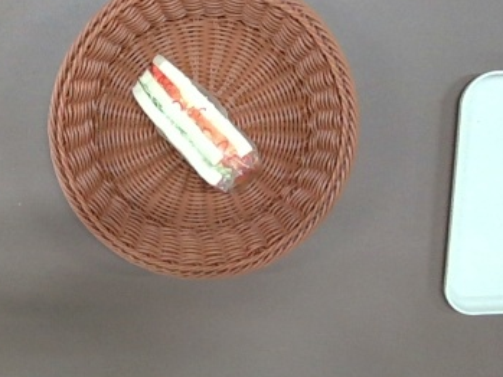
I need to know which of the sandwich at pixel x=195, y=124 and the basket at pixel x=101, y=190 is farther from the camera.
The basket
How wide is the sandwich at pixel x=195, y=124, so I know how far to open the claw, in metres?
Approximately 0.05 metres
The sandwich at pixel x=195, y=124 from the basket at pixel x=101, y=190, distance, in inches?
Approximately 6 inches
